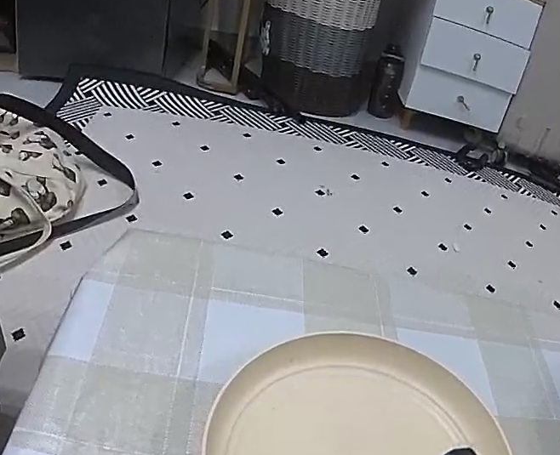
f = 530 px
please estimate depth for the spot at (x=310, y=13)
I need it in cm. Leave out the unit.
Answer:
145.6
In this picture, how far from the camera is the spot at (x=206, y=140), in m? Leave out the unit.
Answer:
1.350
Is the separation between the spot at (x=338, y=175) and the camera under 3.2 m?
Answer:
Yes.
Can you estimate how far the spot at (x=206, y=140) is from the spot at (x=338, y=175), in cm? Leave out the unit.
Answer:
35.3
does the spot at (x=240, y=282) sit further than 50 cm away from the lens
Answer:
No.
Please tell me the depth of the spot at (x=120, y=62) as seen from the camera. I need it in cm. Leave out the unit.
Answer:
151.3
